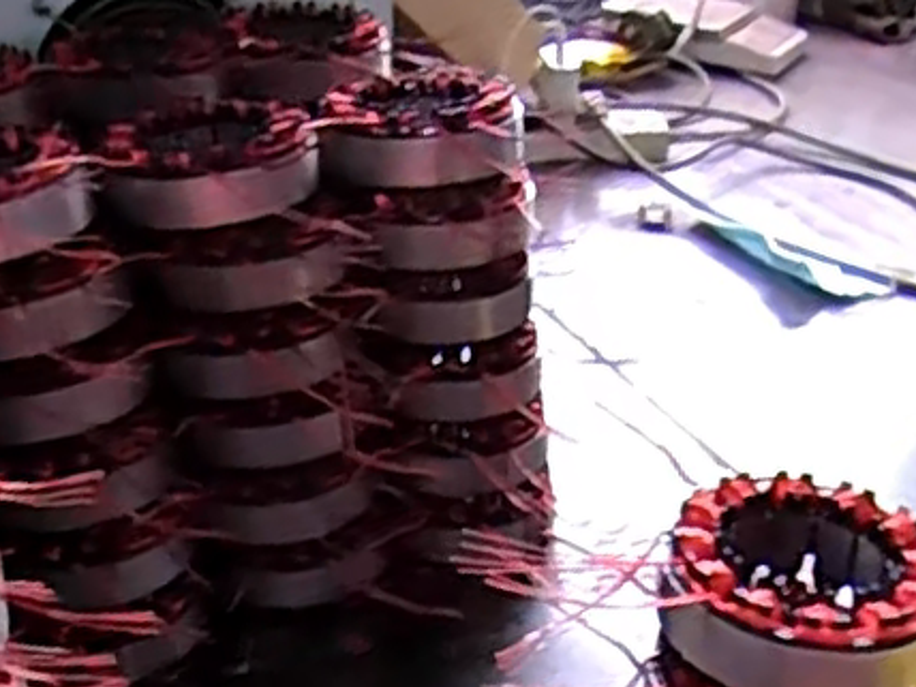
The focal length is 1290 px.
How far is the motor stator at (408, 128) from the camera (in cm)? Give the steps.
Opposite edges: (319, 135), (523, 121)
Real size: about 9.1 cm
Apparent size = sqrt((523 - 319)^2 + (135 - 121)^2) = 204 px
Depth = focal length * real size / apparent size = 1290 * 9.1 / 204 = 57.5 cm
